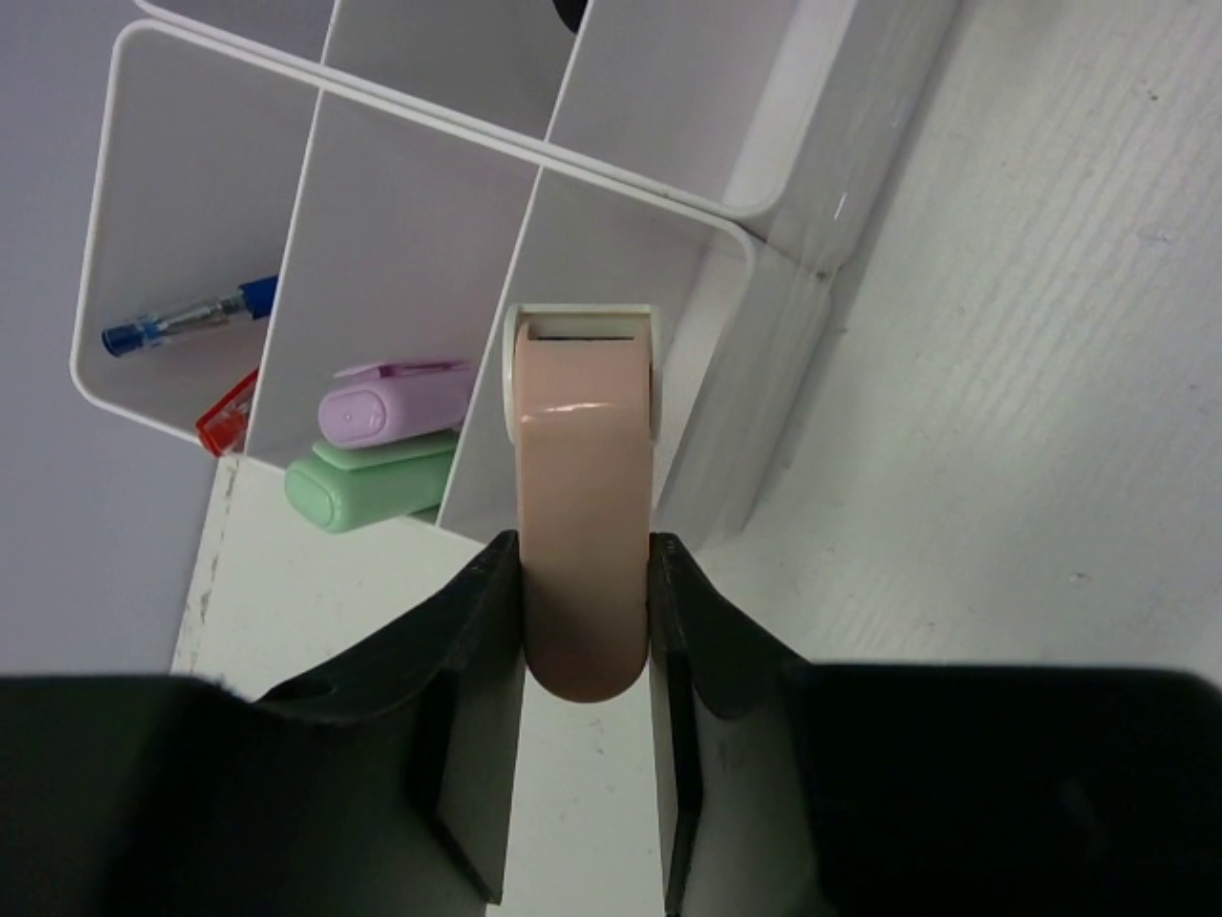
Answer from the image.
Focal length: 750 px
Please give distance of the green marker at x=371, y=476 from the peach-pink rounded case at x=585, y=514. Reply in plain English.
~72mm

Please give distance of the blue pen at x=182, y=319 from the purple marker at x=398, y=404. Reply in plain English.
~85mm

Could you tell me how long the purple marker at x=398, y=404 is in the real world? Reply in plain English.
That's around 35mm.

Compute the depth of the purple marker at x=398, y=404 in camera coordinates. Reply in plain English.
I'd estimate 163mm.

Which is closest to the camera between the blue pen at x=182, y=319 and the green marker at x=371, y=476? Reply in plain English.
Closer: the green marker

